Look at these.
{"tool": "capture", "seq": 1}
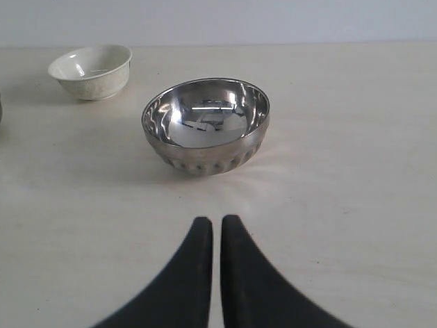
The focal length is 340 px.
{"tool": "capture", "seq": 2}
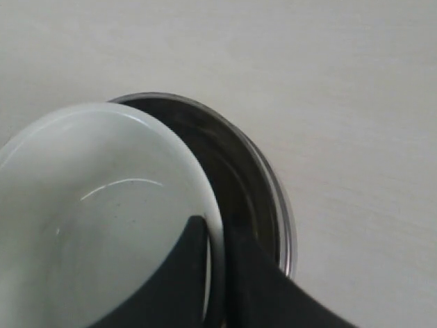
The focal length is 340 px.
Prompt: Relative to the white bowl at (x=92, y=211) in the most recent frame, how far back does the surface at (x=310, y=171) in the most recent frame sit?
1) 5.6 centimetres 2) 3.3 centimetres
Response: 1

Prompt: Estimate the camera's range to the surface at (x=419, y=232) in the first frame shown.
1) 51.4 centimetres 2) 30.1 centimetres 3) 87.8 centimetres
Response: 2

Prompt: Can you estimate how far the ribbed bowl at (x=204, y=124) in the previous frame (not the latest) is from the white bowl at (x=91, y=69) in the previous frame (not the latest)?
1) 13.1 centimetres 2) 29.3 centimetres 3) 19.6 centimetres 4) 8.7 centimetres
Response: 2

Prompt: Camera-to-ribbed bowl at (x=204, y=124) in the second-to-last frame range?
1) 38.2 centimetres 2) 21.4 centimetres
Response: 1

